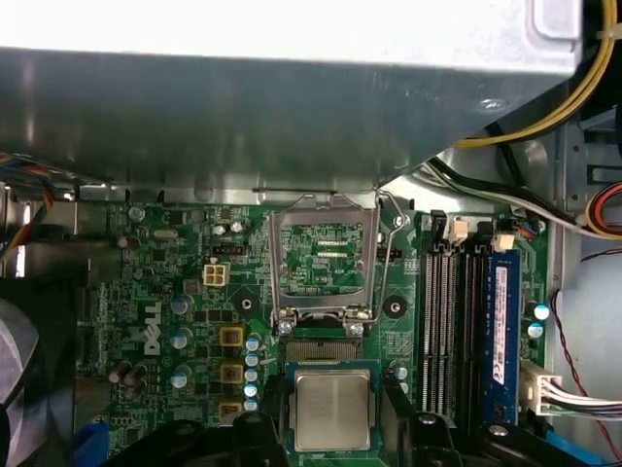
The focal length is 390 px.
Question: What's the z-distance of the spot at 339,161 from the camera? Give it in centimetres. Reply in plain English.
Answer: Relative to the camera, the spot at 339,161 sits at a depth of 12.1 cm.

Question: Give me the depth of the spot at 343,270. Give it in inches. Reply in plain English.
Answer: From where the picture was taken, the spot at 343,270 is about 7.7 in away.

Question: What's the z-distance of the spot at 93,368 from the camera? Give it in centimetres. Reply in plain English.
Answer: In camera coordinates, the spot at 93,368 has a depth of 18.9 cm.

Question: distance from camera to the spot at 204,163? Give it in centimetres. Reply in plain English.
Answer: The spot at 204,163 appears at a camera distance of 13.1 cm.

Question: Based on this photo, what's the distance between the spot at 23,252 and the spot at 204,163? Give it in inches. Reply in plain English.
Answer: Taking depth into account, the spot at 23,252 and the spot at 204,163 are 3.6 in apart.

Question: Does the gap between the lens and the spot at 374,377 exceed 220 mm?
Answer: no

